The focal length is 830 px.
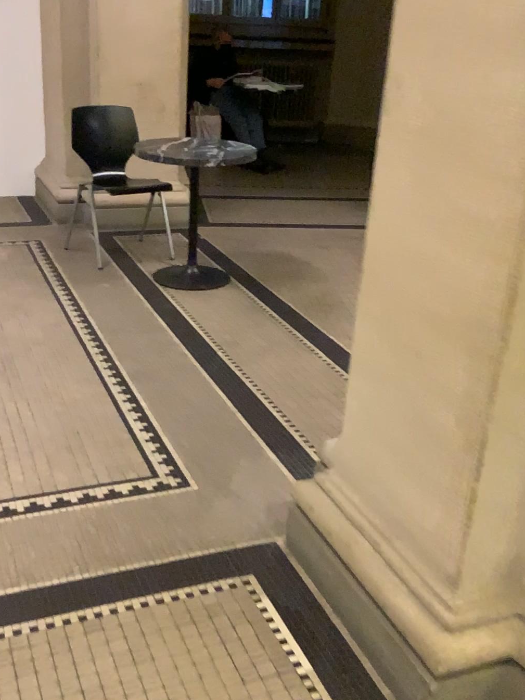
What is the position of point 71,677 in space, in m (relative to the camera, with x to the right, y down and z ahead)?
(-0.43, 0.74, 1.86)

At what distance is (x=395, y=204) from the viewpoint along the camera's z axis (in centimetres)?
184

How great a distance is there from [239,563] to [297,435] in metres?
0.80

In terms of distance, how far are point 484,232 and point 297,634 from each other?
107cm

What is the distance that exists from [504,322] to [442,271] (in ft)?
0.58

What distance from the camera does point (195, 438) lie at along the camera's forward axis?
2.92 metres

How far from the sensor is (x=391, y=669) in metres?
1.89

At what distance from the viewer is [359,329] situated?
2.05 m

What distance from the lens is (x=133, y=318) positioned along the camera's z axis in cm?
396

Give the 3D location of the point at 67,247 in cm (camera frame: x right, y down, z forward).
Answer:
(-118, -61, 494)

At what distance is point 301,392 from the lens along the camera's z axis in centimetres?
333

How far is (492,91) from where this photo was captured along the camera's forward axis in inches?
60.4

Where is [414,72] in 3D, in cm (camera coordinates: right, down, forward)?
(32, -58, 175)

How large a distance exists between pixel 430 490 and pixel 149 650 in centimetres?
76

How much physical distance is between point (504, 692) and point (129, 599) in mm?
918

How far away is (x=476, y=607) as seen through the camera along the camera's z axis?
180 cm

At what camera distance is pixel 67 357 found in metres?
3.49

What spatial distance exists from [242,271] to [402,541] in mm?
2952
